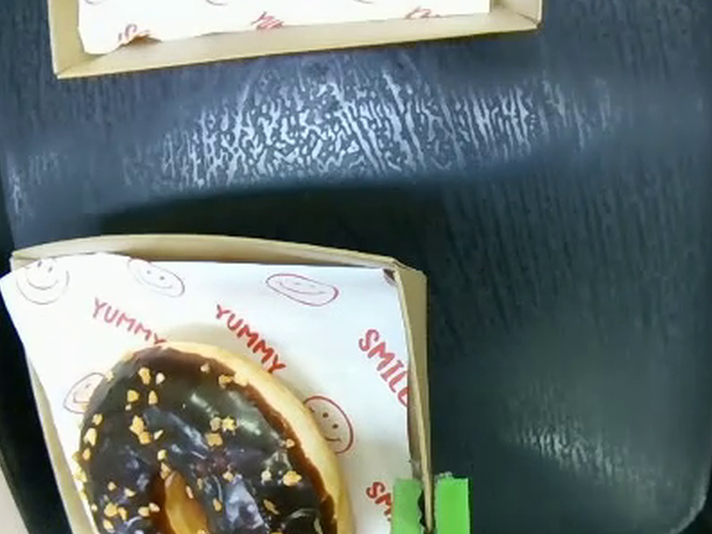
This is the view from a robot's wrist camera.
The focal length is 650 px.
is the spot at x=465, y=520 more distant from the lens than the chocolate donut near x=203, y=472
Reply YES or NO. NO
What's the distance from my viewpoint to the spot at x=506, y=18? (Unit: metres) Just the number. 0.156
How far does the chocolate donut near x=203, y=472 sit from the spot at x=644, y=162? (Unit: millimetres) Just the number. 154
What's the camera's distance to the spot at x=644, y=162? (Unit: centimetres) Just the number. 18.4
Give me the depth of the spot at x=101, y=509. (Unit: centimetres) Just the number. 17.0
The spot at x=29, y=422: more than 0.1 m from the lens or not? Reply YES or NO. YES
